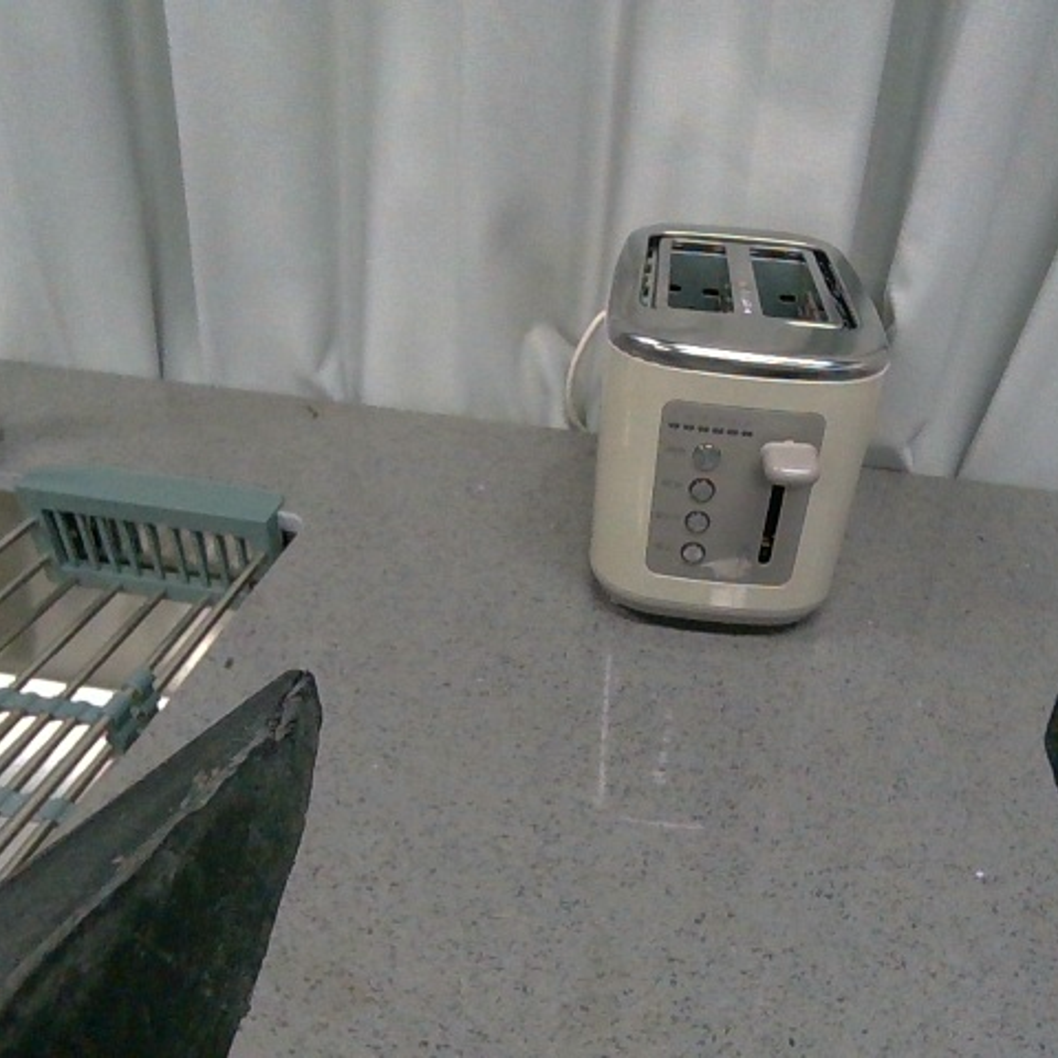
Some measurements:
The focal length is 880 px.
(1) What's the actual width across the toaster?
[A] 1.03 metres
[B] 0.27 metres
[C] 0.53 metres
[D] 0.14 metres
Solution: [D] 0.14 metres
